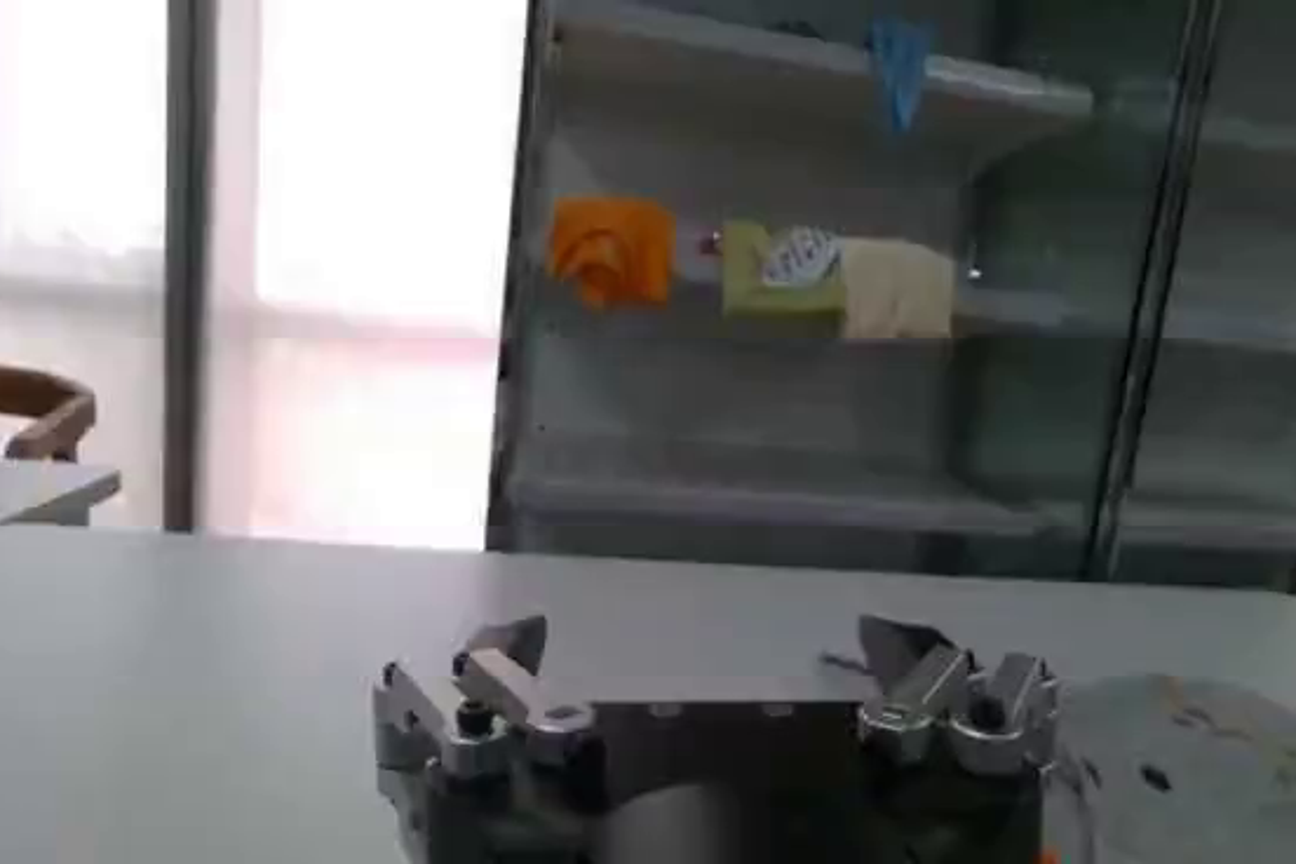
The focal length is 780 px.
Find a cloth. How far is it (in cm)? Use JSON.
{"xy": [613, 235], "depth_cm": 112.6}
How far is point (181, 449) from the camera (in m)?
1.662
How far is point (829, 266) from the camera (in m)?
1.199
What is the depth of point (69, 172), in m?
1.574
